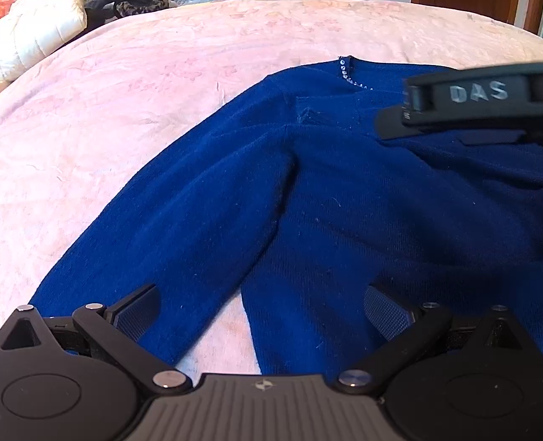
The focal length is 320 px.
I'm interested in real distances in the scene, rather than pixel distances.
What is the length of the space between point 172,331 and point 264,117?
19.0cm

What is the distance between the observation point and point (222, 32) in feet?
1.430

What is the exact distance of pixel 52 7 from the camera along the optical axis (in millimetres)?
491

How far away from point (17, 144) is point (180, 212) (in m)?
0.291

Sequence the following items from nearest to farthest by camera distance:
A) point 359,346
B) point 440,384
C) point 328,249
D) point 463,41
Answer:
point 440,384 < point 359,346 < point 328,249 < point 463,41

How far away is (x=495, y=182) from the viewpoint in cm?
20.4

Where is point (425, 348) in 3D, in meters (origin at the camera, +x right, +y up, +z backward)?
(0.041, -0.034, -0.072)

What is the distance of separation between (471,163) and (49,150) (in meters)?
0.404

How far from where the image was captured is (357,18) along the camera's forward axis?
1.534ft

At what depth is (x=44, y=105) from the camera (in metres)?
0.349

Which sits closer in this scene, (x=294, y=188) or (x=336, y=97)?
(x=294, y=188)

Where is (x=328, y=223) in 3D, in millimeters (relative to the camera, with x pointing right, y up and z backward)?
(36, -2, -195)

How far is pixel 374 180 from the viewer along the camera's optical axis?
21.0cm

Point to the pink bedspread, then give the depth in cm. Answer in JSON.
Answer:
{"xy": [119, 106], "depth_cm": 31.2}

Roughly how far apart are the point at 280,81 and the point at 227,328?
0.781ft

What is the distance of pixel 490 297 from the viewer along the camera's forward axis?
14.8 centimetres

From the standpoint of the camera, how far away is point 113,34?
50.1cm

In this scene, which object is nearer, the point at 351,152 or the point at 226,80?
the point at 351,152

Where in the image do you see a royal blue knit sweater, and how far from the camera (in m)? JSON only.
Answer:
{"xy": [351, 199], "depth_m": 0.207}
